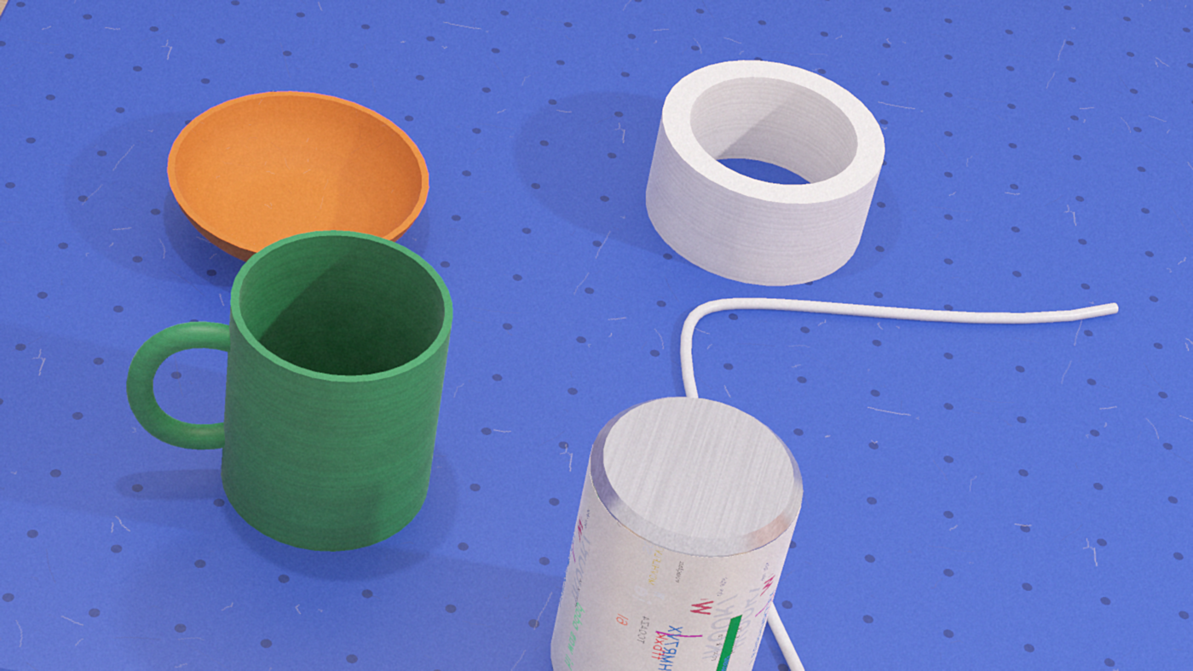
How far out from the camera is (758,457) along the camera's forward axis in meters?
0.829

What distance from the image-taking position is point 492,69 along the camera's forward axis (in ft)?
3.765

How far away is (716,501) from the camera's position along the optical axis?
2.659 ft

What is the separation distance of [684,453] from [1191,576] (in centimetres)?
26.2

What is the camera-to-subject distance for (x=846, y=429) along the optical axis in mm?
1004

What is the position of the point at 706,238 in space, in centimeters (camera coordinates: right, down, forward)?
(4.8, -4.3, 105.4)

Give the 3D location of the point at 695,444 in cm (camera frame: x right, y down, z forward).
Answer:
(3.4, 3.7, 82.9)

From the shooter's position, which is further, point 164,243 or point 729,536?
point 164,243

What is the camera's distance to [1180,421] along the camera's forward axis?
1.038 m

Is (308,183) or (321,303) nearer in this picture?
(321,303)

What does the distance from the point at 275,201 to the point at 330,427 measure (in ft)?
0.683

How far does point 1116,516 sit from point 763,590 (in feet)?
0.738

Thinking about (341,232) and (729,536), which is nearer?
(729,536)

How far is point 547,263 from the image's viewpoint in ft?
3.453

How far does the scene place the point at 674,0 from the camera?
3.972ft

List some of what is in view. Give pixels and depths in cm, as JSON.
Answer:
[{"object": "mug", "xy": [307, 424], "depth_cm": 86.8}, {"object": "can", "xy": [677, 541], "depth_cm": 79.7}]

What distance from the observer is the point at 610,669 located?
84.7 cm

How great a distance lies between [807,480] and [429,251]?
0.197 meters
